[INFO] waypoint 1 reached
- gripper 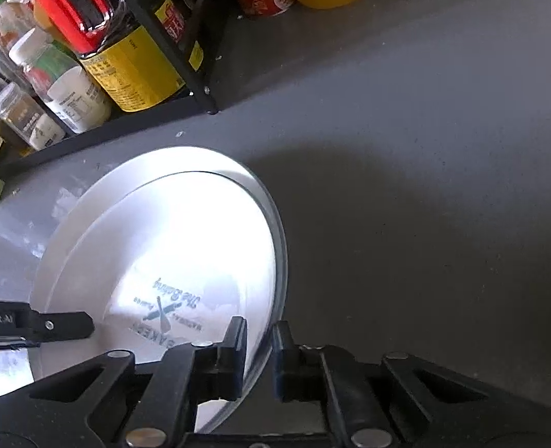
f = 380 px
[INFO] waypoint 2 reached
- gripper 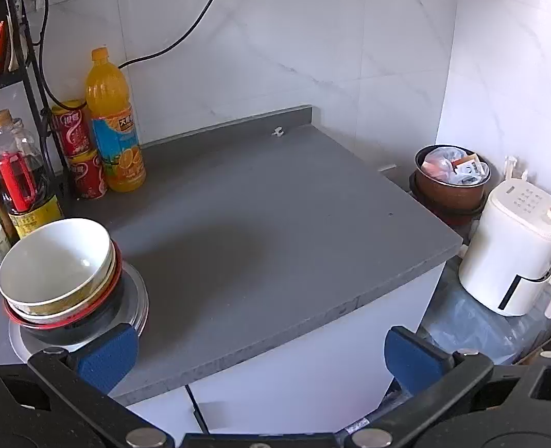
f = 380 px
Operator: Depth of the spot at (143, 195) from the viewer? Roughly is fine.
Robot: 71cm
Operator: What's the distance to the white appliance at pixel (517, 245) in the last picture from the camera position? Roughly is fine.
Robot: 66cm
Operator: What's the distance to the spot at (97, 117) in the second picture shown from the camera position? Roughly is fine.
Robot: 61cm
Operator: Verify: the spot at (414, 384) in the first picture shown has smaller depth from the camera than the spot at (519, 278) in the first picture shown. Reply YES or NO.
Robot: YES
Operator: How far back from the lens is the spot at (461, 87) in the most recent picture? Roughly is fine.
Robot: 108cm
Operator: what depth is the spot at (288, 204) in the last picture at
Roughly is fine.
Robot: 67cm
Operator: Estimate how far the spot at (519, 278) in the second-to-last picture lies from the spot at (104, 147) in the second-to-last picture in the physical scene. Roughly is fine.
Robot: 39cm
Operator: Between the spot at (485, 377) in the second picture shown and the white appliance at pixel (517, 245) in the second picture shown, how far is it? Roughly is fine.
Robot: 73cm
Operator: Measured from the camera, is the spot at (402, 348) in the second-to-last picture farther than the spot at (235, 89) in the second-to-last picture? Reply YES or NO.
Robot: NO
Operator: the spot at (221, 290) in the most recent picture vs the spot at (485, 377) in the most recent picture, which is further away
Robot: the spot at (221, 290) in the most recent picture
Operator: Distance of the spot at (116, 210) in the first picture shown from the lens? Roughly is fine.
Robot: 24cm
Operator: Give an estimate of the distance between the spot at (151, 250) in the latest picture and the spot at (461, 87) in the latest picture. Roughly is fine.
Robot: 106cm
